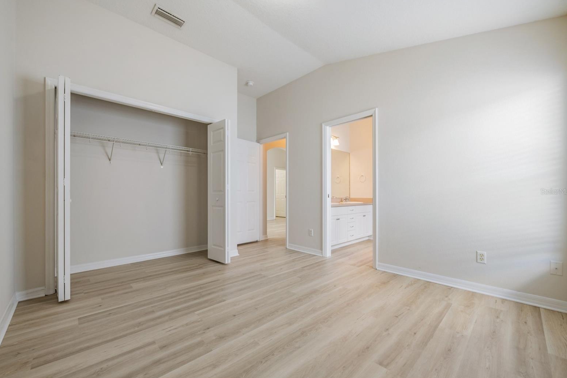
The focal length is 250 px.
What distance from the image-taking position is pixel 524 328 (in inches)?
76.1

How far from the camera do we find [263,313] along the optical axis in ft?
6.98

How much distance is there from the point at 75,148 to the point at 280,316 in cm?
324

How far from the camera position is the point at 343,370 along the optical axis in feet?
4.77

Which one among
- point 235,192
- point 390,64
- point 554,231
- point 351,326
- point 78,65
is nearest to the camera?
point 351,326

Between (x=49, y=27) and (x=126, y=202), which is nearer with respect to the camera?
(x=49, y=27)

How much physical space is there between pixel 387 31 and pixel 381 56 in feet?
1.68

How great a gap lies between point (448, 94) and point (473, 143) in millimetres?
613

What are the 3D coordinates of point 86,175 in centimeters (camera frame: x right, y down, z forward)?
(-256, -18, 324)

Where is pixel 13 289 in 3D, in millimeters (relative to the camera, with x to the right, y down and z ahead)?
(-2390, 888, 2192)

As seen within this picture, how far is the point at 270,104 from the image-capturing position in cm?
503

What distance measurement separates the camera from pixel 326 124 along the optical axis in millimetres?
4009

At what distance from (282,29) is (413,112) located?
1.89 meters

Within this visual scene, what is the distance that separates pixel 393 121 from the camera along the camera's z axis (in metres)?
3.27

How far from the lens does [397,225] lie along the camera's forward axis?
323 centimetres

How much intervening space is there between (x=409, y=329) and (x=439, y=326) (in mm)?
259

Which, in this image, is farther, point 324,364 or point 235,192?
point 235,192

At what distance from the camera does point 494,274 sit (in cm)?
255

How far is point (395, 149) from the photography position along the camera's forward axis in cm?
324

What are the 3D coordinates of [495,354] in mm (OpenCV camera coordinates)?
(1357, 1062, 1619)

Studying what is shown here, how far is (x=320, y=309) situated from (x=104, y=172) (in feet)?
10.7

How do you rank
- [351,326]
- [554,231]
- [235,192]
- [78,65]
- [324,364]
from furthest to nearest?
[235,192] > [78,65] > [554,231] > [351,326] > [324,364]
